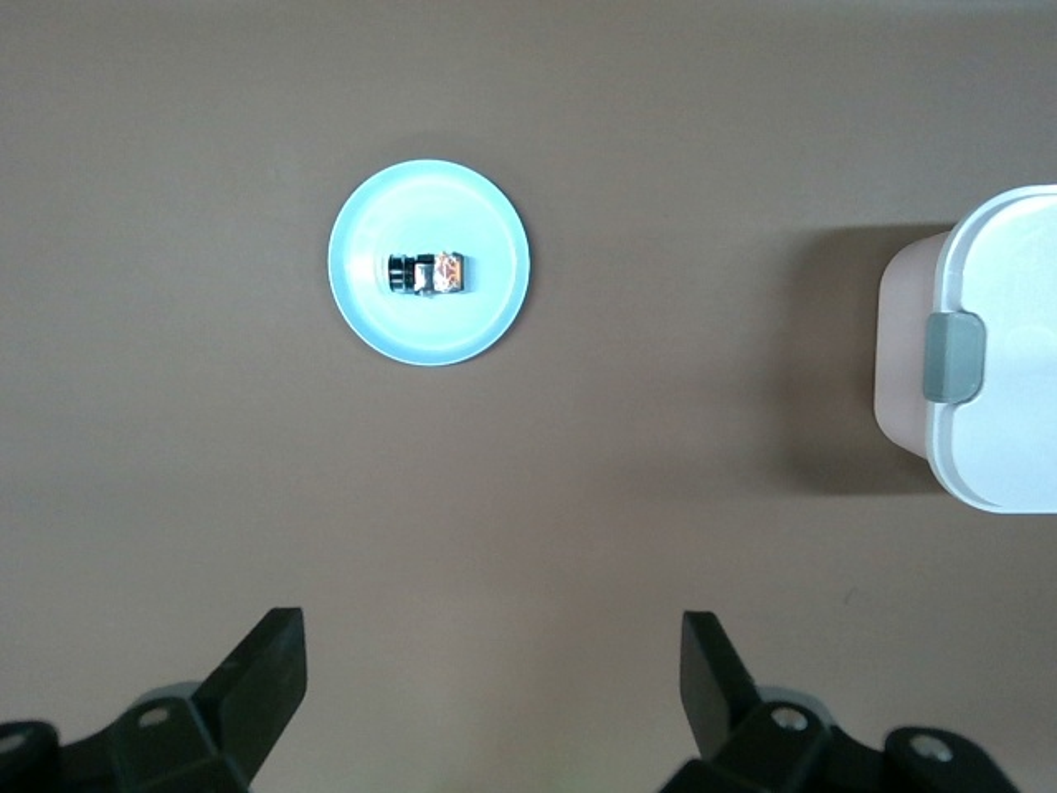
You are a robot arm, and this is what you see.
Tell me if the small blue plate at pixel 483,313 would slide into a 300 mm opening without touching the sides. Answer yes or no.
Yes
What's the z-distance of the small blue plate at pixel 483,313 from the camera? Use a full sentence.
The distance from the camera to the small blue plate at pixel 483,313 is 606 mm.
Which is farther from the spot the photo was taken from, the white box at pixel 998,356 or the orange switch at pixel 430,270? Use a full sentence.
As for the white box at pixel 998,356 and the orange switch at pixel 430,270, the farther away is the orange switch.
